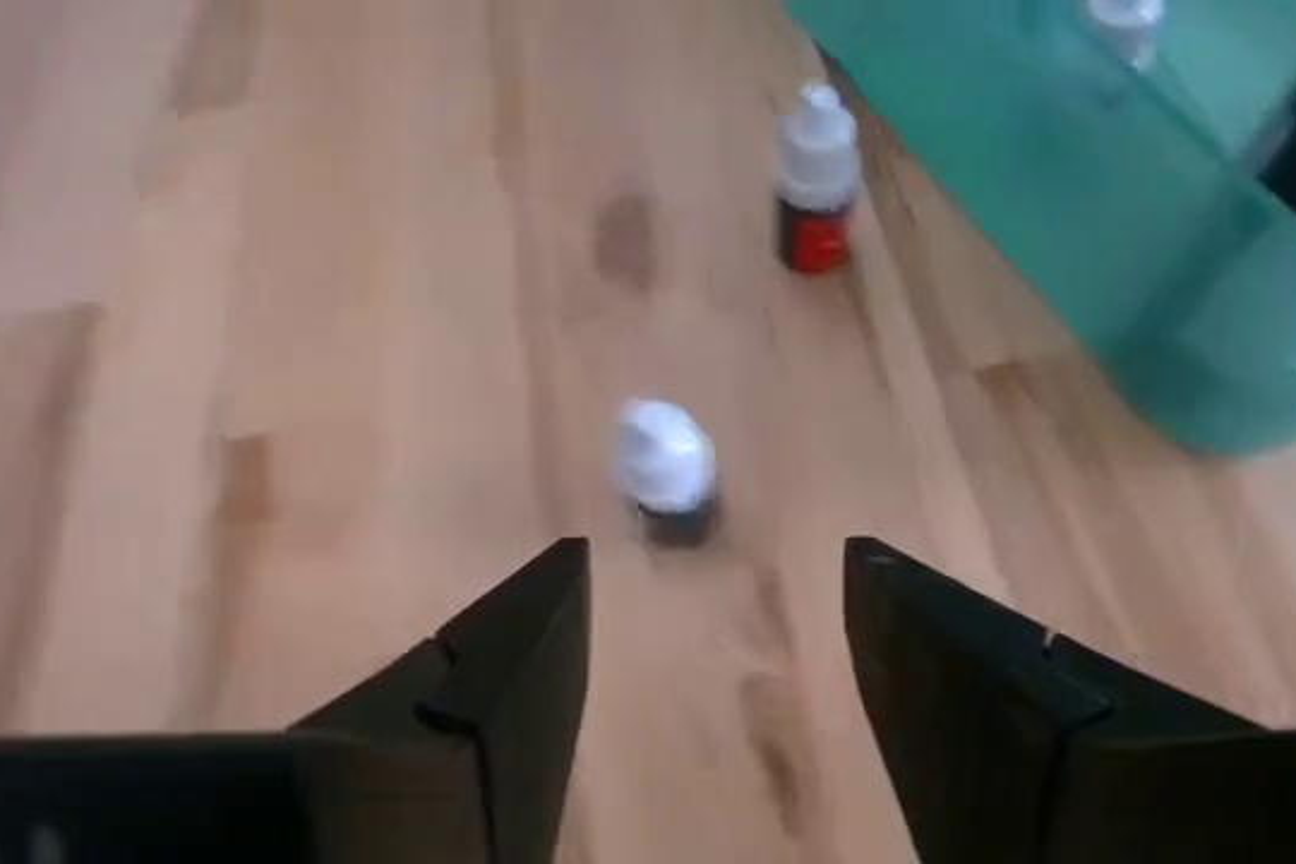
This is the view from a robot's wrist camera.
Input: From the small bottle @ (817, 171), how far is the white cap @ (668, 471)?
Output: roughly 0.077 m
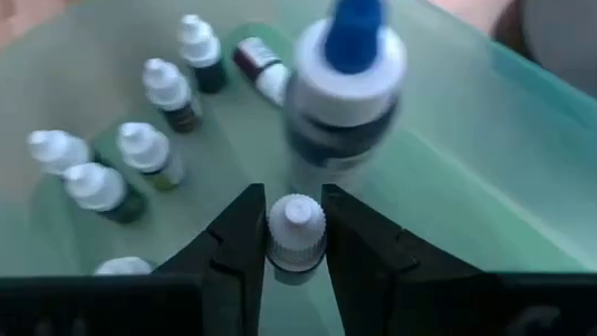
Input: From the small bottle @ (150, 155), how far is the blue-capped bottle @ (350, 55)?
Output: roughly 0.096 m
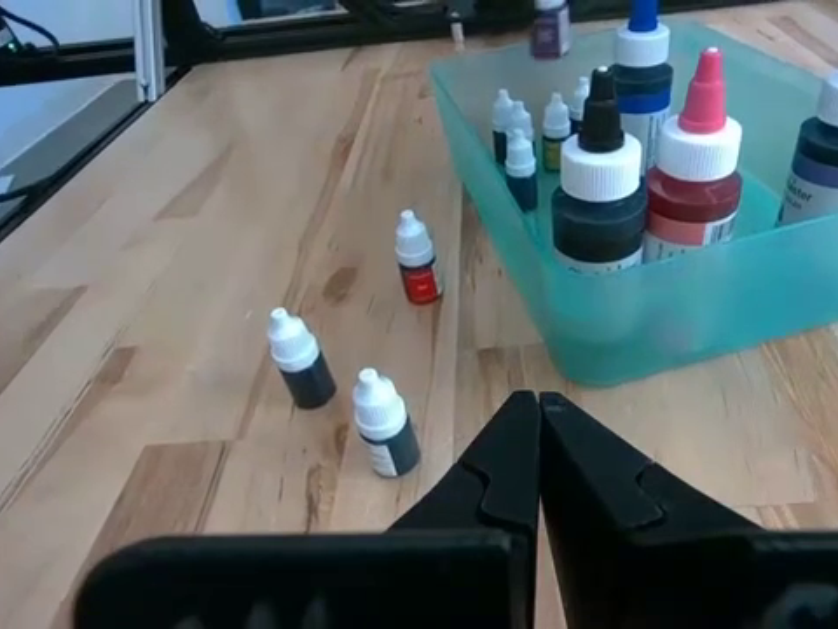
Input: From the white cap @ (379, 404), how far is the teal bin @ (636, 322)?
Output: roughly 0.096 m
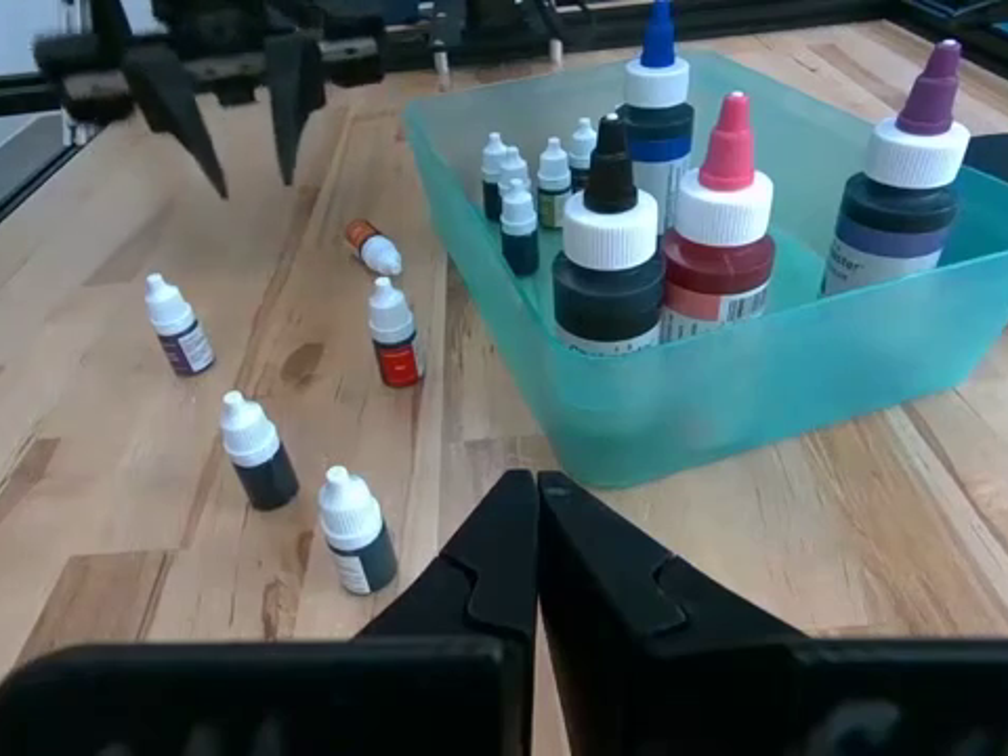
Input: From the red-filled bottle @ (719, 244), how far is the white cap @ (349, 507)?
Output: roughly 0.132 m
